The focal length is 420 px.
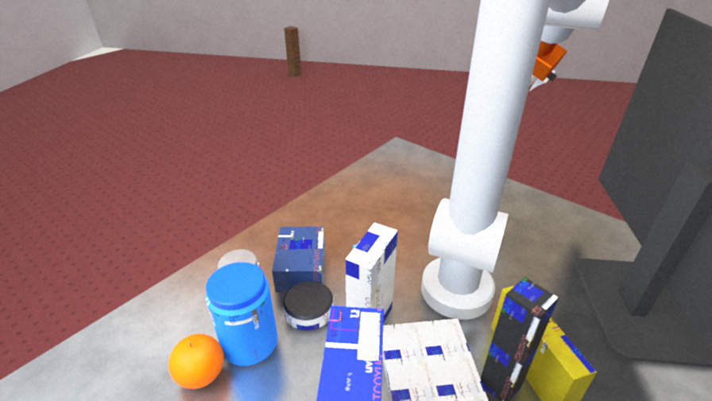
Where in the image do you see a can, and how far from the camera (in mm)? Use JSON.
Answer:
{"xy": [307, 305], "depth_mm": 702}

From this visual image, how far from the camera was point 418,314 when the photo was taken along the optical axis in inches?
28.78

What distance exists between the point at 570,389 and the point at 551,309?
0.126 meters

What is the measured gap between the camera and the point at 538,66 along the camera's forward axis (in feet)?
2.551

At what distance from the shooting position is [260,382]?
2.069 ft

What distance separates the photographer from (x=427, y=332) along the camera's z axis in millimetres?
674

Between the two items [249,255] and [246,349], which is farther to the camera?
[249,255]

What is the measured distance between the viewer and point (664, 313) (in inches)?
28.40

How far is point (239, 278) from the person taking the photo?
606 millimetres

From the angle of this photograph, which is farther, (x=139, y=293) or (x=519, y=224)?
(x=139, y=293)

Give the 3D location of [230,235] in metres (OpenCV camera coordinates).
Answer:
(-0.592, 0.164, 2.006)

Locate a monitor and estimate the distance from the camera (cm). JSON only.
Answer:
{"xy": [640, 192], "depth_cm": 75.7}

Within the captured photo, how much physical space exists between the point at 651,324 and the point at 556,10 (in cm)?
52.9

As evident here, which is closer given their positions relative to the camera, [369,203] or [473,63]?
[473,63]

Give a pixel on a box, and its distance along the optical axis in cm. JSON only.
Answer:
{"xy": [372, 270], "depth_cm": 57.7}

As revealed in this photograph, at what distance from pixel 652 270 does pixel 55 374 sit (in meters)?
0.933

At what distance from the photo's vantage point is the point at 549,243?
87.8cm

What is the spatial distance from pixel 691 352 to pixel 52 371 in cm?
98.4

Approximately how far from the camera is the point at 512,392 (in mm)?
594

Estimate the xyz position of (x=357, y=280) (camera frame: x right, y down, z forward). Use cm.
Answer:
(0.3, 11.3, 59.8)
